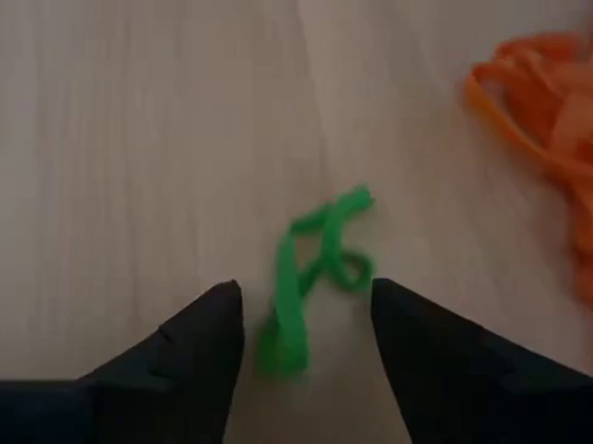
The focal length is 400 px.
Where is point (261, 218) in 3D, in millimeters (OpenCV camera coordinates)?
(-10, -1, 111)

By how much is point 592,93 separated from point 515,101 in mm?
20

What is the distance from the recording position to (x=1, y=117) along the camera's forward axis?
0.364 feet

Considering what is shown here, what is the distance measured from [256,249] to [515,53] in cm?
10.8

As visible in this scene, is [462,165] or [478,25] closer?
[462,165]

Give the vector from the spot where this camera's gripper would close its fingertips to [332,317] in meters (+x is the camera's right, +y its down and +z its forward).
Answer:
(0.005, 0.005, -0.005)

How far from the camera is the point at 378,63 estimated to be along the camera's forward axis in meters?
0.135

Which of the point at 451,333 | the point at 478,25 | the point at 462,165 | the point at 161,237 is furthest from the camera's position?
the point at 478,25

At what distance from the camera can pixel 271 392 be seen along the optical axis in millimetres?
97

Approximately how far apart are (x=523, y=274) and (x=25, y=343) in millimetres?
133

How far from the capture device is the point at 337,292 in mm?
108

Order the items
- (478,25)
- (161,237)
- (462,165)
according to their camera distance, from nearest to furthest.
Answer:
1. (161,237)
2. (462,165)
3. (478,25)

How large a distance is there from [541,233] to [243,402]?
0.098 metres

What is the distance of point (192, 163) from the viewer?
0.374 ft

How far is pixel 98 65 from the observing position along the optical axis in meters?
0.121

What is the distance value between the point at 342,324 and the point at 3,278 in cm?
8.8

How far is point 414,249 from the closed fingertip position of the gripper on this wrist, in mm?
32

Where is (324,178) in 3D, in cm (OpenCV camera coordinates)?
(0.8, -1.3, 11.8)

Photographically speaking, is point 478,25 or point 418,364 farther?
point 478,25

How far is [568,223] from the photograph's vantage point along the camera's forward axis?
12.4 centimetres

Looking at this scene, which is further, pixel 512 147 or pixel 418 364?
pixel 512 147

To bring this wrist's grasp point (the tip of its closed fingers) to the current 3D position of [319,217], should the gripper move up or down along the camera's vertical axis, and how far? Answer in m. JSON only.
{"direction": "up", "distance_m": 0.021}

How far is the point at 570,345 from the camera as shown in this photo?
0.111m

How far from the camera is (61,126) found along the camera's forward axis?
11.2cm

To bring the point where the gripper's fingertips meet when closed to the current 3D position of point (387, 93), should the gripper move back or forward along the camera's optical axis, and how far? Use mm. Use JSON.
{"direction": "forward", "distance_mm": 22}

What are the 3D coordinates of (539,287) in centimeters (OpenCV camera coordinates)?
(6.8, 1.9, 11.6)

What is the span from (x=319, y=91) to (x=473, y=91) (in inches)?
1.97
